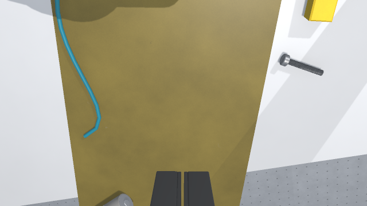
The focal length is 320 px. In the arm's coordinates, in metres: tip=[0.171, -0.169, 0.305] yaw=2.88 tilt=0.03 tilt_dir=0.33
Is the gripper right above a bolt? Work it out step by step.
Bolt: at (299, 64)
Where the gripper would land: (189, 10)
Offset right in the image ~ 0.105 m
Offset up in the image ~ -0.048 m
Image right, in the arm's axes = (cos(yaw), sin(yaw)) = (cos(2.88), sin(2.88)) = (-0.966, 0.259)
Image up, in the arm's axes = (-sin(yaw), cos(yaw)) = (-0.259, -0.966)
Move = offset right * image right + offset up * image up = 0.105 * (-0.966, 0.259) + (-0.048) * (-0.259, -0.966) = (-0.089, 0.074) m
Goal = tip + move = (0.171, -0.169) + (-0.089, 0.074) = (0.082, -0.095) m
Length of the move = sqrt((-0.089)**2 + 0.074**2) = 0.116 m
Lined up (within 0.02 m)? 0.116 >= 0.02, so no
